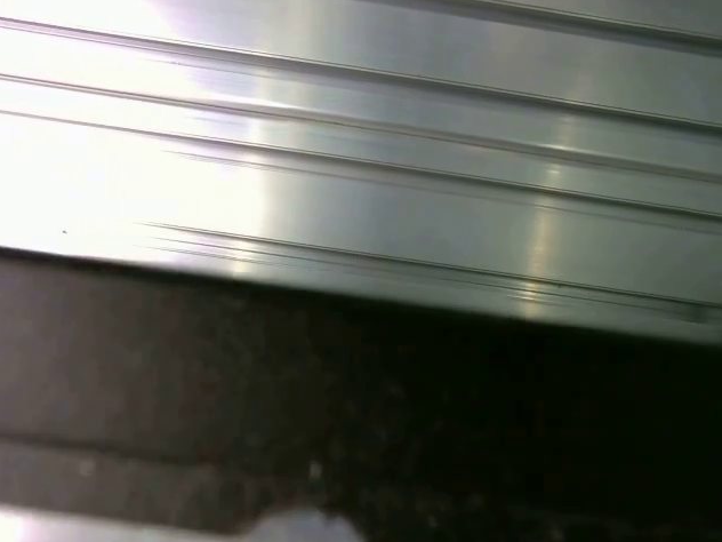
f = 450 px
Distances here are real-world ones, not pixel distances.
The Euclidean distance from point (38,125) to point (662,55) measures 27.8 cm.
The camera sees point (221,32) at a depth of 19.5 cm.
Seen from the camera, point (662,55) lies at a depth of 19.7 cm.
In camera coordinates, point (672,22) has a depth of 19.6 cm.
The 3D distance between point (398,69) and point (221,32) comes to 7.8 cm.
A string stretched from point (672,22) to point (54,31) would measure 26.7 cm.
